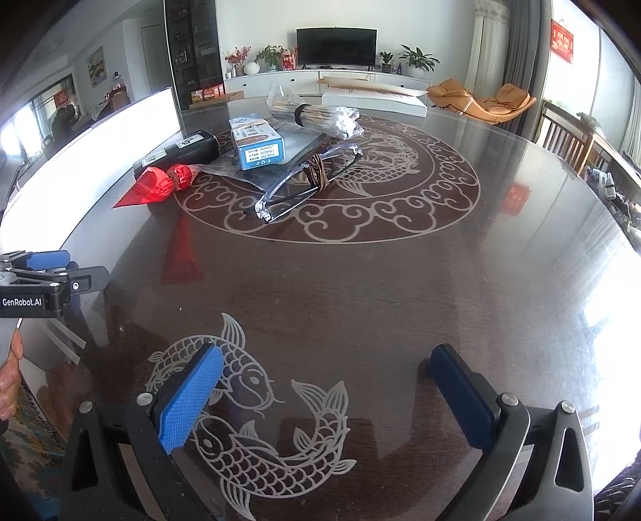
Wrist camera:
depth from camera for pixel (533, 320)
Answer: 12.1 centimeters.
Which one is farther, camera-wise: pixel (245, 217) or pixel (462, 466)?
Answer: Pixel (245, 217).
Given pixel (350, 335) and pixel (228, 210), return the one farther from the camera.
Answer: Pixel (228, 210).
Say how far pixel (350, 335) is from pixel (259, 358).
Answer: 4.7 centimeters.
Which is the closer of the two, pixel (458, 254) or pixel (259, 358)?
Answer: Pixel (259, 358).
